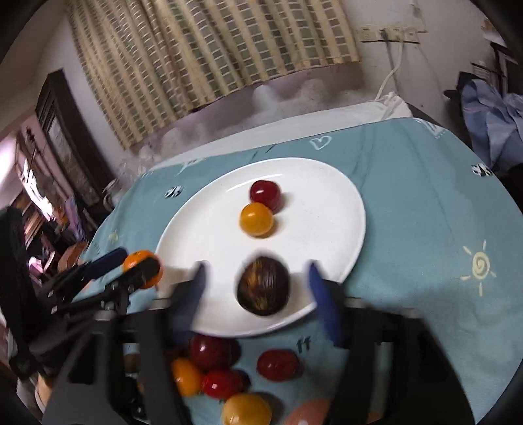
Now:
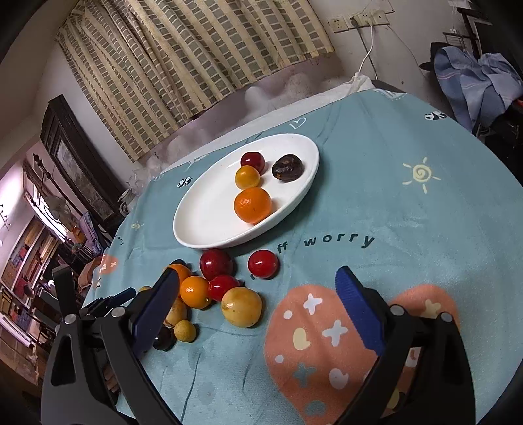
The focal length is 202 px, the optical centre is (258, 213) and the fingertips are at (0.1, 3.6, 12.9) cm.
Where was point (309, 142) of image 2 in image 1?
[344, 181]
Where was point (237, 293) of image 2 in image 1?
[243, 414]
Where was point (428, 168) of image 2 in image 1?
[487, 258]
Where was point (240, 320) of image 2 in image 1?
out of view
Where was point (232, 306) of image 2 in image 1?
[236, 421]
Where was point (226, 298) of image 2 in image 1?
[229, 414]
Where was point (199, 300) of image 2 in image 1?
[191, 392]
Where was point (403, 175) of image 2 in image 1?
[462, 262]
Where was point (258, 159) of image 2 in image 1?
[273, 192]
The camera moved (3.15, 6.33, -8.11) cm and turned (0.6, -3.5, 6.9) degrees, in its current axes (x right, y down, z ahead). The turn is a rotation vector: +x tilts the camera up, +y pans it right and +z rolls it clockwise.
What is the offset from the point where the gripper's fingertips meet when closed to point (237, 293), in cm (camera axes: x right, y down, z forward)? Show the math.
Match in image 1: (243, 414)
Lens distortion: too large to triangulate
Depth by eye ≈ 16.3 cm
Right of the camera ≈ -1.8 cm
Down from the camera ≈ 6.9 cm
Offset = (right, down, depth) - fingertips = (-1.8, 6.9, 16.3) - (0.1, 3.6, 12.9) = (-1.9, 3.3, 3.4) cm
Between the fingers? no
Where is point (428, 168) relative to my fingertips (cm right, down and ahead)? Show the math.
Match in image 1: (487, 258)
Lens distortion: too large to triangulate
Depth by eye ≈ 15.0 cm
Right of the camera ≈ 17.6 cm
Down from the camera ≈ -4.7 cm
Offset = (right, down, depth) - fingertips = (17.6, -4.7, 15.0) - (0.1, 3.6, 12.9) = (17.5, -8.3, 2.1) cm
Between the fingers? no
